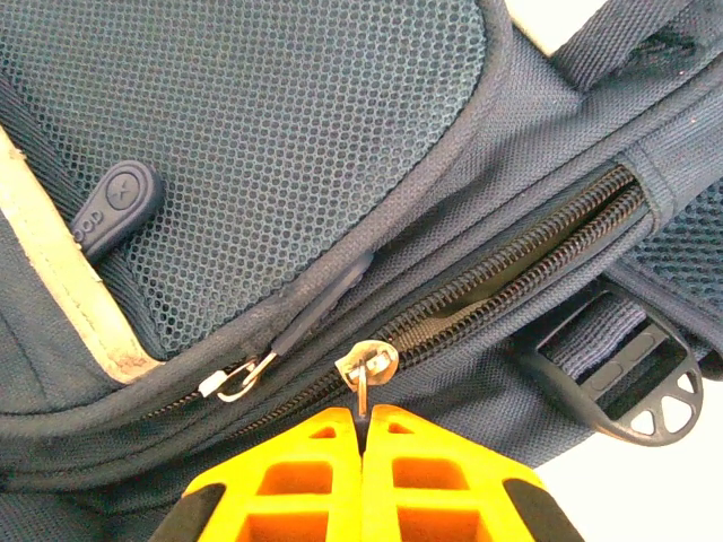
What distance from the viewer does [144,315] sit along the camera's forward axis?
93 mm

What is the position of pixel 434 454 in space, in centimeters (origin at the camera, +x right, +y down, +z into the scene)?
(1.3, 3.0, 7.1)

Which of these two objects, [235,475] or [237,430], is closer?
[235,475]

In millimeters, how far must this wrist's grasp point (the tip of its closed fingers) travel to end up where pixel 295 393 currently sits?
19

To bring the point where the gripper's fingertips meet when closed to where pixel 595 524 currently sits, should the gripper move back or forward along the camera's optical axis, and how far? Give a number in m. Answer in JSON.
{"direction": "forward", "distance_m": 0.052}

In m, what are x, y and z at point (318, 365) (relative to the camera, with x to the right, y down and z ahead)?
(-0.009, 0.023, 0.103)

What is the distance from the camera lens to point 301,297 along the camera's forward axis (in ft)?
0.287

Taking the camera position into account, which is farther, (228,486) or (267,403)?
(267,403)

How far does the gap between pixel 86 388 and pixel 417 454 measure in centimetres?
6.8

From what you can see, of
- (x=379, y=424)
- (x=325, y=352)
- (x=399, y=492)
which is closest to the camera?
(x=399, y=492)

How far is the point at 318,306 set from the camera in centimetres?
9.1

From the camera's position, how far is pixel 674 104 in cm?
9.8

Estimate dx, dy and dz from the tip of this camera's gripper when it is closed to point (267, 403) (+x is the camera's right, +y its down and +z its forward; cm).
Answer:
(-2.2, -0.2, 1.0)

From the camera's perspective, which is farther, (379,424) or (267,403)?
(267,403)

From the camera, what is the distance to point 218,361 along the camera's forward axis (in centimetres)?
9.0

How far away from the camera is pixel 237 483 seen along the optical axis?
0.064 meters

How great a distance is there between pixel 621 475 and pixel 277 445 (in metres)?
0.131

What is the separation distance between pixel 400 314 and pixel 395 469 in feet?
0.122

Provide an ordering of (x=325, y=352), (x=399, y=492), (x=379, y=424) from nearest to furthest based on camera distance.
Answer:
(x=399, y=492)
(x=379, y=424)
(x=325, y=352)

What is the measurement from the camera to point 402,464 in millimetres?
71

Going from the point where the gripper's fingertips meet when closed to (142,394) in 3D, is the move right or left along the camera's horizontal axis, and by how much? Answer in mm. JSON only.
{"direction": "left", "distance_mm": 44}

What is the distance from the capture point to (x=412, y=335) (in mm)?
100

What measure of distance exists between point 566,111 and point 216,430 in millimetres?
111

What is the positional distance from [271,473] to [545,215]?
3.04 inches

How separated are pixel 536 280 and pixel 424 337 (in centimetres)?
2.8

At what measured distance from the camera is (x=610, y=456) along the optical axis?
0.147 meters

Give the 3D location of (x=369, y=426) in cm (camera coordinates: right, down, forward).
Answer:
(0.2, 2.9, 8.2)
